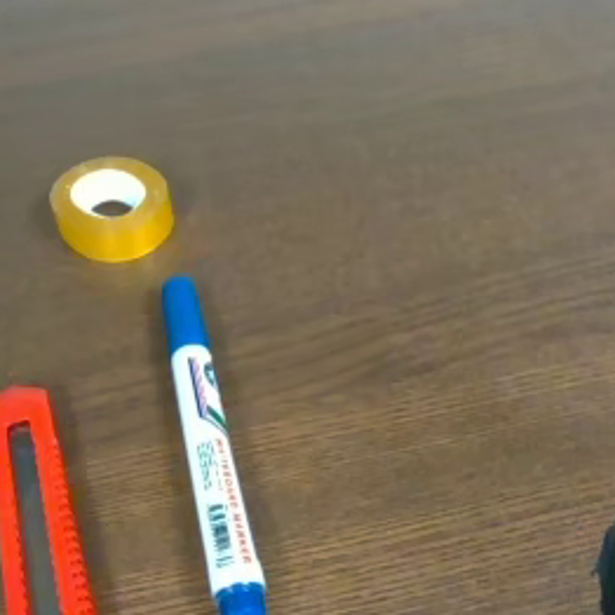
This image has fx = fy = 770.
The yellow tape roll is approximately 5.3 cm in width.
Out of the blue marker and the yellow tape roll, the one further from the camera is the yellow tape roll.
